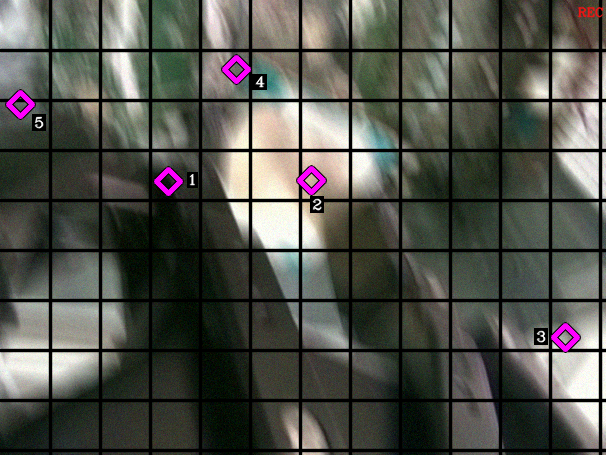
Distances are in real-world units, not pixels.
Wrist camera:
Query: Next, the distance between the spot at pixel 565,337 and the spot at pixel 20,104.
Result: 339 mm.
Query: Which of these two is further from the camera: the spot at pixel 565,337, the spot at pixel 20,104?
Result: The spot at pixel 20,104.
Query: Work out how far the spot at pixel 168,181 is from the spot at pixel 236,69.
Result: 223 mm.
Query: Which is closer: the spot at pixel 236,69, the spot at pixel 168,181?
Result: The spot at pixel 168,181.
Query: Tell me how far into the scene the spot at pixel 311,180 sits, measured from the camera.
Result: 145 mm.
